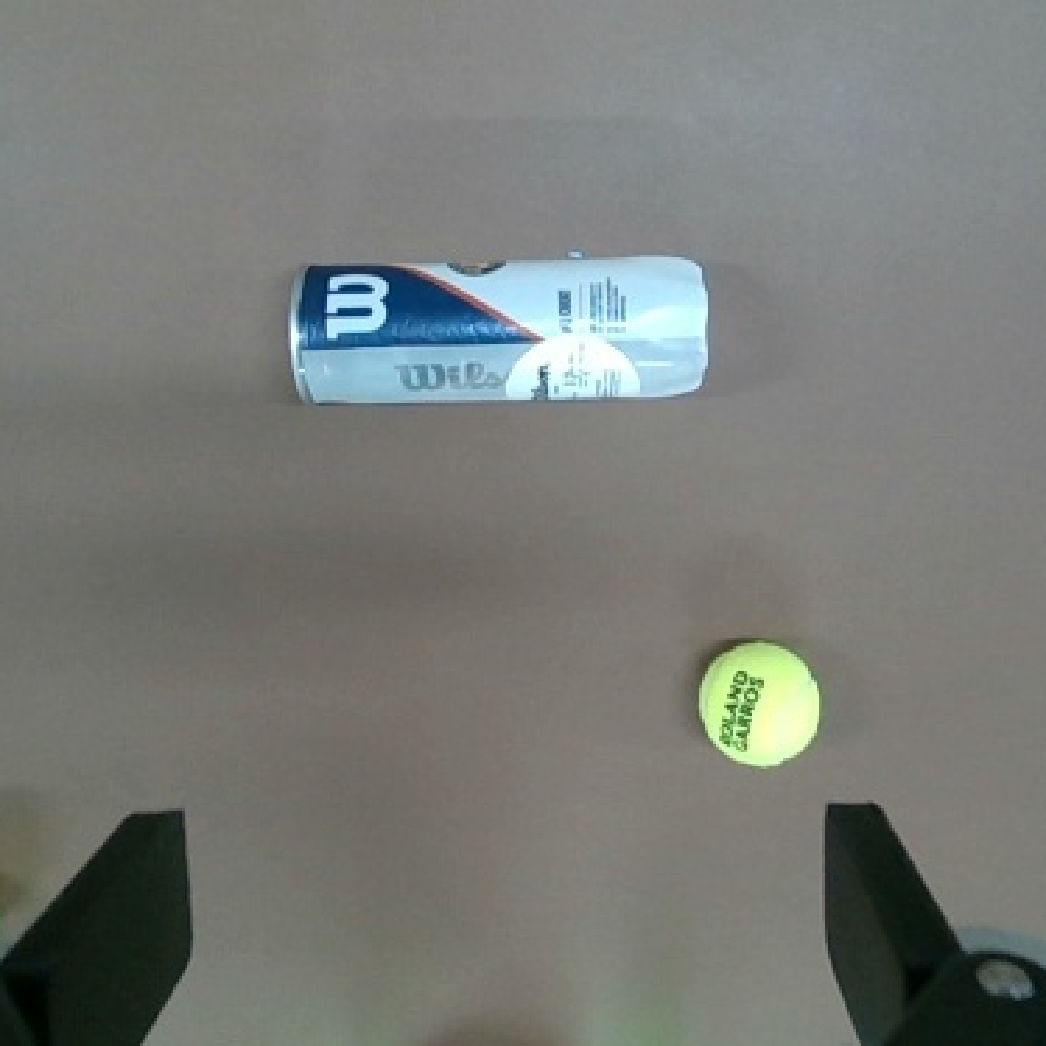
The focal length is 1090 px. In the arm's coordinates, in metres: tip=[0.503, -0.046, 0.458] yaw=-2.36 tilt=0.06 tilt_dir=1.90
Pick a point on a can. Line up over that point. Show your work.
Can: pixel (569, 328)
Going straight down, the gripper lands at: (575, 394)
Offset right in the picture ≈ -0.001 m
Offset up in the picture ≈ 0.043 m
Picture right, in the arm's axes = (cos(yaw), sin(yaw)) = (cos(-2.36), sin(-2.36)) = (-0.710, -0.704)
Picture up, in the arm's axes = (-sin(yaw), cos(yaw)) = (0.704, -0.710)
Move = offset right × picture right + offset up × picture up = -0.001 × (-0.710, -0.704) + 0.043 × (0.704, -0.710) = (0.031, -0.030) m
New position = tip + move = (0.503, -0.046) + (0.031, -0.030) = (0.534, -0.076) m
Distance to move = √(0.031² + (-0.030)²) = 0.043 m
Lined up already (within 0.02 m)? 0.043 ≥ 0.02, so no
